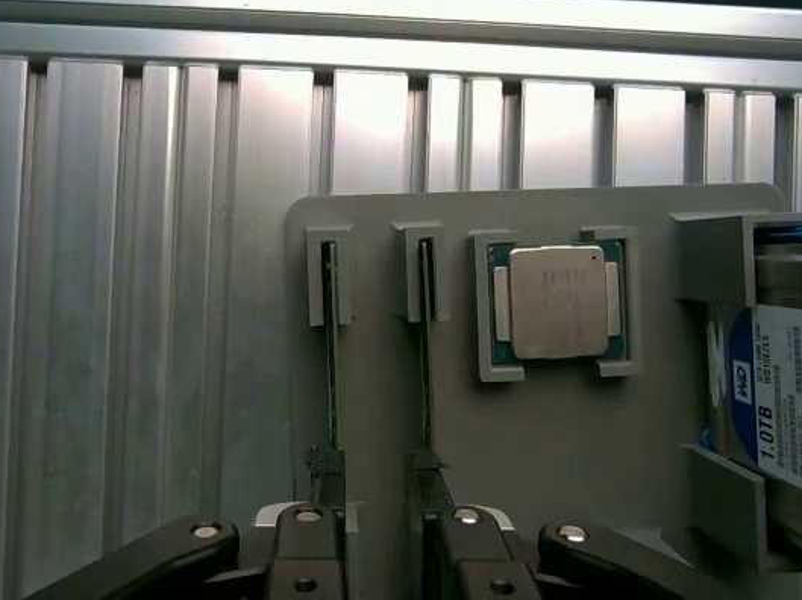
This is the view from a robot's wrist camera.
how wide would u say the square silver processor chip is I'd estimate 3.8 centimeters.
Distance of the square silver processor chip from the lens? About 22.8 centimeters.
